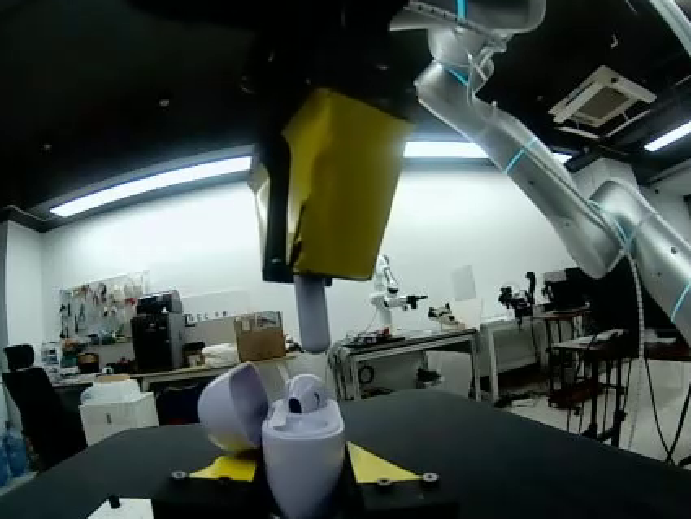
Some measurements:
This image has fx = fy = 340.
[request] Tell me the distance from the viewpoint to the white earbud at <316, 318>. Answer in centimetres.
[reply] 8.0
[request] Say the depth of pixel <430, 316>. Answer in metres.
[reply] 2.513
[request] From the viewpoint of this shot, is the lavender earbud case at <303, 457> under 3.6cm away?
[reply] no
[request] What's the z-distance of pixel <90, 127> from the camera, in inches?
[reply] 104.1
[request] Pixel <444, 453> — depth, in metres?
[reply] 0.326
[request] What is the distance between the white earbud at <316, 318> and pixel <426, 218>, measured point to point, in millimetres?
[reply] 3529
